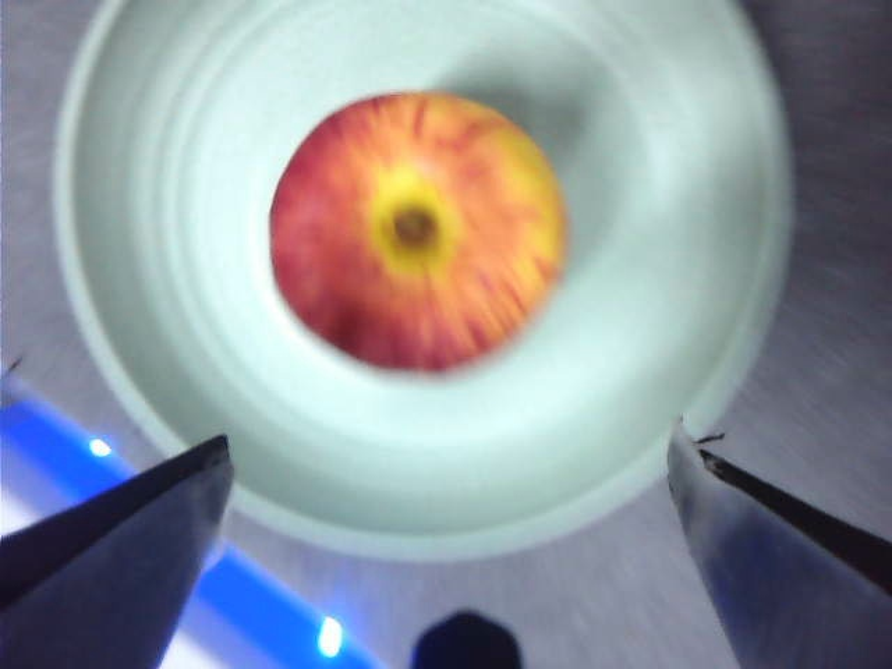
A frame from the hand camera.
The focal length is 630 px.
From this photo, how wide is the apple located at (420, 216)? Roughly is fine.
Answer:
0.06 metres
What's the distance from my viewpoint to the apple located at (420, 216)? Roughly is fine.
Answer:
0.13 metres
